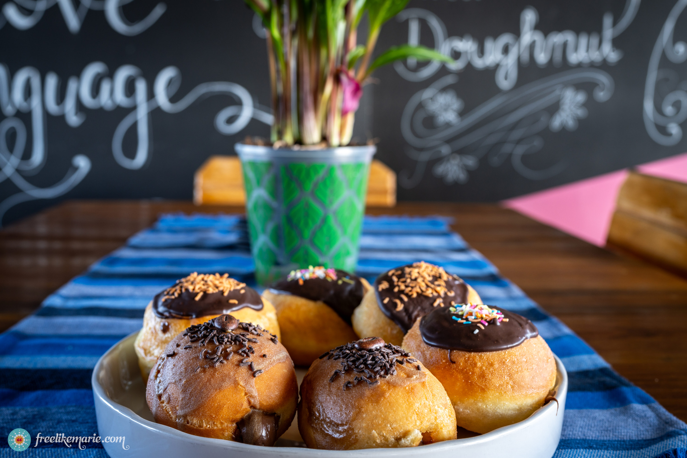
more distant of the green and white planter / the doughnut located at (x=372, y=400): green and white planter
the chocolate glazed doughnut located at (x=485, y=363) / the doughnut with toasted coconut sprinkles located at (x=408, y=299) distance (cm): 7.2
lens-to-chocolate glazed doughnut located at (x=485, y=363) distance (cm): 35.6
